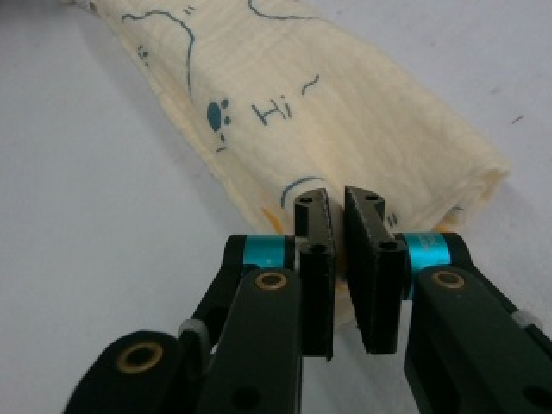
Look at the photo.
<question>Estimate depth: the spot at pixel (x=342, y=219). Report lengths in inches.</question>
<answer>about 4.1in</answer>
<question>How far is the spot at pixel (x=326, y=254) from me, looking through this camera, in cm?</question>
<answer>about 7.4cm</answer>
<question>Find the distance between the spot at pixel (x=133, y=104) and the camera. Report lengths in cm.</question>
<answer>about 19.4cm</answer>
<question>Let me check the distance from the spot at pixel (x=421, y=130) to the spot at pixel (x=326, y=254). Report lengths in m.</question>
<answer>about 0.059m</answer>
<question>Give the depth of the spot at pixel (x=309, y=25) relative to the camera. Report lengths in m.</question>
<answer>about 0.161m</answer>
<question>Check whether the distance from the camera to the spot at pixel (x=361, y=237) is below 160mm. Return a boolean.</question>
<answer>true</answer>
